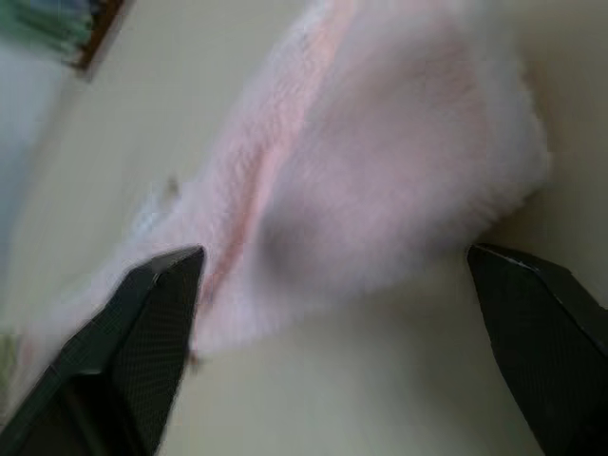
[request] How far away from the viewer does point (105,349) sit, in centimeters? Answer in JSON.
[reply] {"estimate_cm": 5.7}
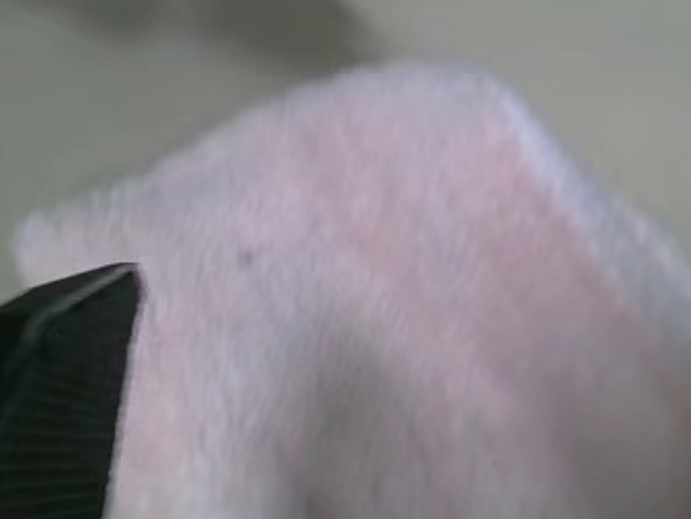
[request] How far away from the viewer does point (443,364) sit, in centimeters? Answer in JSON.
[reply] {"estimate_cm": 17.3}
